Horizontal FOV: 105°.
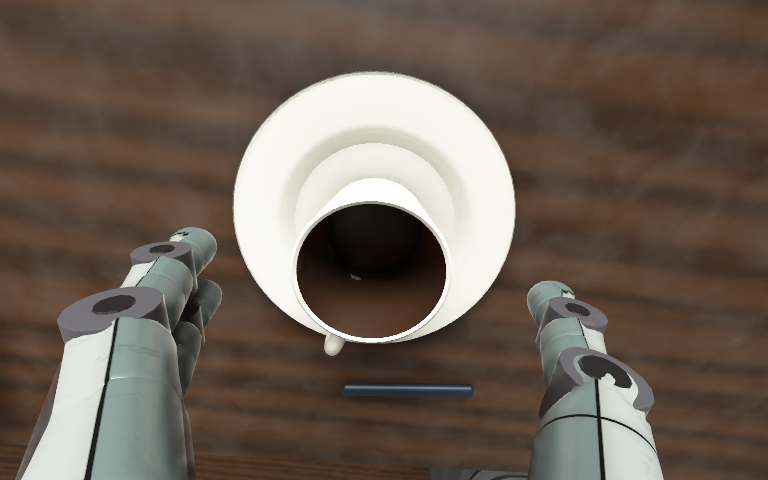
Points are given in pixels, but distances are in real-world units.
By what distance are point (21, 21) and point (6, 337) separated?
293 millimetres

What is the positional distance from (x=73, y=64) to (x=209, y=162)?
10.8cm

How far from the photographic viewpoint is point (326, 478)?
149.4 cm

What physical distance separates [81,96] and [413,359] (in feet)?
1.167

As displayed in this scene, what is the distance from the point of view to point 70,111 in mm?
222

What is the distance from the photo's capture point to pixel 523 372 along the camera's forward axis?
313mm

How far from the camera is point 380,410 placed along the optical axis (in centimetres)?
33.1

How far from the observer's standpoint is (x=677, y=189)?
246 millimetres

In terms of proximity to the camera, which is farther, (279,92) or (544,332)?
(279,92)

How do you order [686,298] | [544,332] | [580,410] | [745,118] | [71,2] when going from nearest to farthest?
1. [580,410]
2. [544,332]
3. [71,2]
4. [745,118]
5. [686,298]

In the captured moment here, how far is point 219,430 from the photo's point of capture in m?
0.340

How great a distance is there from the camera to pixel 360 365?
0.308m

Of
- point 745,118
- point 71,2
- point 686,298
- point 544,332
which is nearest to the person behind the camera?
point 544,332

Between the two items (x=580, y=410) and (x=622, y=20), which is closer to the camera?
(x=580, y=410)

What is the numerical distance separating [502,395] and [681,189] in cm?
25.7

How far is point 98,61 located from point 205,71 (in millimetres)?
75

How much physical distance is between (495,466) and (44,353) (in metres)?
0.516

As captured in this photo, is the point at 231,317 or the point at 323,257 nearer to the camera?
the point at 323,257

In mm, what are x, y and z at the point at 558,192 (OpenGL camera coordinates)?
(146, 40, -246)

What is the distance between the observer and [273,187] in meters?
0.231

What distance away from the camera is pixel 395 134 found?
22.1 cm

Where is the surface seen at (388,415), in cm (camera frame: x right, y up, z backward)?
(0.5, -19.9, -33.4)

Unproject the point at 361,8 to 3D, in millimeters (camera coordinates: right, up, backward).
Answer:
(-15, 159, -201)
